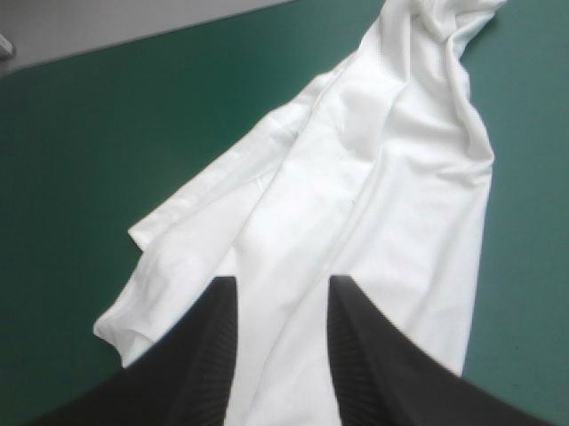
**Can you tell how far the spot at pixel (481,380) is from the camera? Roughly is fine.**
29 centimetres

**Distance from the spot at pixel (462,147) to the spot at pixel (404,359)? Roughly is fine.**
32 centimetres

**camera to the spot at pixel (361,95) distance pls
Roughly is fine.**
38 centimetres

**Is it the spot at pixel (423,84) or the spot at pixel (197,399) that's closer to the camera?**
the spot at pixel (197,399)

**depth from camera for the spot at pixel (462,147)
Roughly is fine.**
36 centimetres

